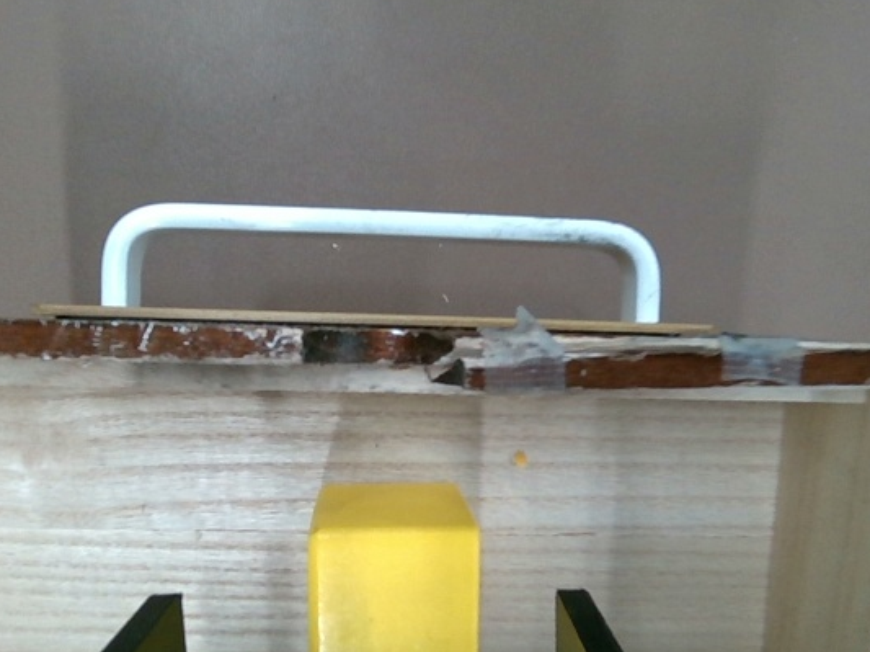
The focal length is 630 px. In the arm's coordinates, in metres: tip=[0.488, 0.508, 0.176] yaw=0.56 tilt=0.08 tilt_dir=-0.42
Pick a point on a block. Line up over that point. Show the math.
Block: at (392, 587)
Spot straight below the gripper: (370, 581)
Error right in the image: about 0.006 m
Error up in the image: about -0.001 m
Image right, in the arm's axes = (cos(yaw), sin(yaw)) = (cos(0.56), sin(0.56)) = (0.847, 0.531)
Image up, in the arm's axes = (-sin(yaw), cos(yaw)) = (-0.531, 0.847)
Move = error right * image right + error up * image up = 0.006 * (0.847, 0.531) + (-0.001) * (-0.531, 0.847) = (0.006, 0.002) m
Target = tip + move = (0.488, 0.508) + (0.006, 0.002) = (0.494, 0.510) m
Length of the move = sqrt(0.006^2 + 0.002^2) = 0.006 m
Lined up before moving (within 0.02 m)? 0.006 < 0.02, so yes
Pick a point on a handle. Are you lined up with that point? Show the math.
Handle: at (376, 229)
Spot straight below the gripper: (370, 581)
Error right in the image: about 0.003 m
Error up in the image: about 0.096 m
Image right, in the arm's axes = (cos(yaw), sin(yaw)) = (cos(0.56), sin(0.56)) = (0.847, 0.531)
Image up, in the arm's axes = (-sin(yaw), cos(yaw)) = (-0.531, 0.847)
Move = error right * image right + error up * image up = 0.003 * (0.847, 0.531) + 0.096 * (-0.531, 0.847) = (-0.048, 0.083) m
Target = tip + move = (0.488, 0.508) + (-0.048, 0.083) = (0.440, 0.591) m
Length of the move = sqrt((-0.048)^2 + 0.083^2) = 0.096 m
Lined up (within 0.02 m)? 0.096 >= 0.02, so no
